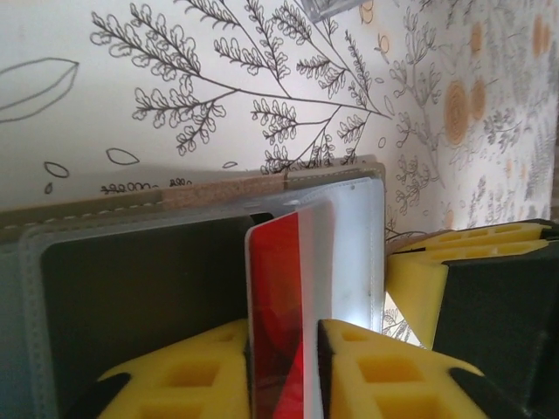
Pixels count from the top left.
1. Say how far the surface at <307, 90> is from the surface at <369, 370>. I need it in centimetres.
around 8.7 centimetres
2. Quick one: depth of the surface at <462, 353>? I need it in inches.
around 4.9 inches
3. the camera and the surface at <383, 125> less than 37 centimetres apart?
yes
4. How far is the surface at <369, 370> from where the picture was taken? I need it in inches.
around 2.7 inches
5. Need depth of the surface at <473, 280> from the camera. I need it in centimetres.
around 11.8 centimetres
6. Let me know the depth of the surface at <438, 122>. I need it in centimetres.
around 19.1 centimetres
